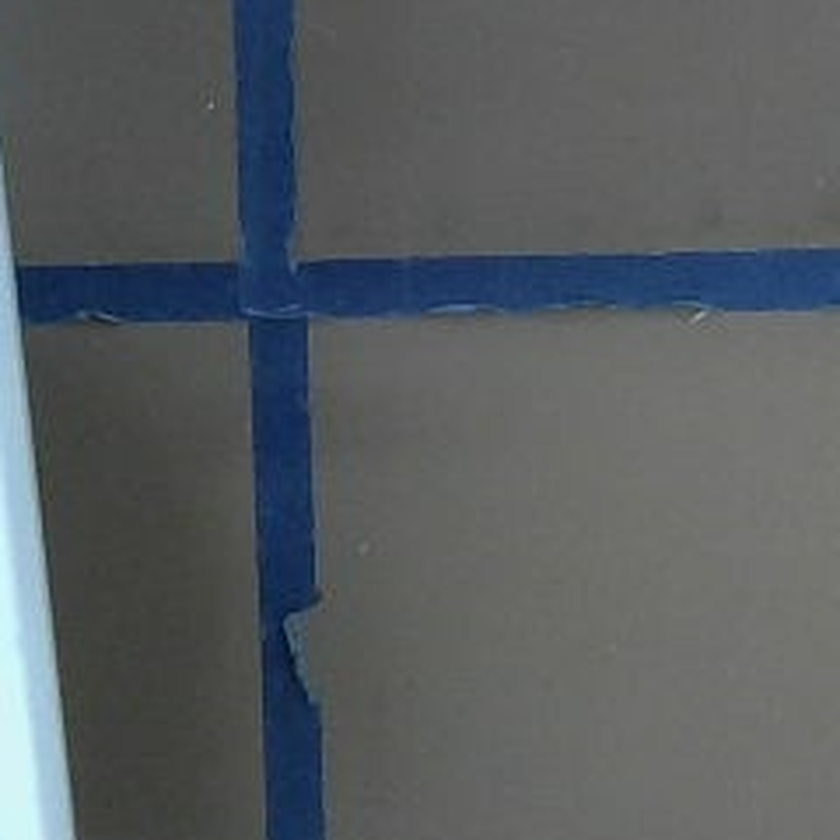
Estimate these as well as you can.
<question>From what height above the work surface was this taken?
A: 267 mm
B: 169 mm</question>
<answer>A</answer>
